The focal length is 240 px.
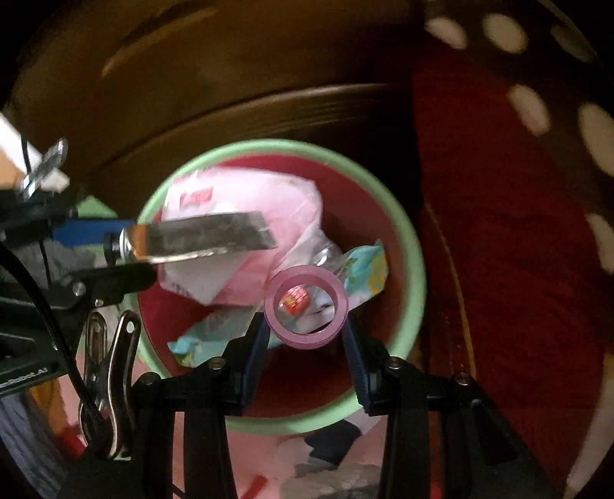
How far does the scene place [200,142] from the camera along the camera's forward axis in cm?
18.4

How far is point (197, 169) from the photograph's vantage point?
186 millimetres

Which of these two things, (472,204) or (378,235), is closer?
(472,204)

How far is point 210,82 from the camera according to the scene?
13.1 cm

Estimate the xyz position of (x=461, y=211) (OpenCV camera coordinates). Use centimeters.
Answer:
(11.2, -3.3, 14.3)

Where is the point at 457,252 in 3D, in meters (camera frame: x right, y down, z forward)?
(0.119, -0.003, 0.160)

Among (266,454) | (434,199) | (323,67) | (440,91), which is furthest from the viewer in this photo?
(266,454)

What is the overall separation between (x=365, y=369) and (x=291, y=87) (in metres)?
0.19

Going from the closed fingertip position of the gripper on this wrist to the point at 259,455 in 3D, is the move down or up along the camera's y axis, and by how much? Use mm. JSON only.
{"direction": "down", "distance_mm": 314}

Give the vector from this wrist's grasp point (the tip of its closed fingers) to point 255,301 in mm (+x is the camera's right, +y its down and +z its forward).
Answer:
(-38, -4, 35)

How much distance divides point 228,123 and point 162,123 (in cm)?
6.0

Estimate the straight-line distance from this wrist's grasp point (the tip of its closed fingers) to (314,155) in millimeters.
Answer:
129

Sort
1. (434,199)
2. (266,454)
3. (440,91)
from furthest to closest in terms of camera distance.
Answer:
(266,454)
(434,199)
(440,91)

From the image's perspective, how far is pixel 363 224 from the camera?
0.590 feet

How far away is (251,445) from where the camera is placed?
1.008 feet

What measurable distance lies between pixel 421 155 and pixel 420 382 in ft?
0.59

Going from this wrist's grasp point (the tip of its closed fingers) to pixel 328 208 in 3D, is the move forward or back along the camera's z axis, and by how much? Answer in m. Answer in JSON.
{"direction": "forward", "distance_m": 0.070}

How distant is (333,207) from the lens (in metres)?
0.20

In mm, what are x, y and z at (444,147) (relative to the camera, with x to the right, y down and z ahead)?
(101, -79, 139)

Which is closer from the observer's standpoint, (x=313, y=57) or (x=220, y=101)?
(x=313, y=57)

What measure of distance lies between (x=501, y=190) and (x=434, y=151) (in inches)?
2.87

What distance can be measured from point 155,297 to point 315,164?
19.0 centimetres

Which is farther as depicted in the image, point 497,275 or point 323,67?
point 323,67

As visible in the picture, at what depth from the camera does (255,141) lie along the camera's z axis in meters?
0.19

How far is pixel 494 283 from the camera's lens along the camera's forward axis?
11.9 cm

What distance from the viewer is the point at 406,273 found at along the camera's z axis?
0.476 feet

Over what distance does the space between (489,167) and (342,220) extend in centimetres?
12.5
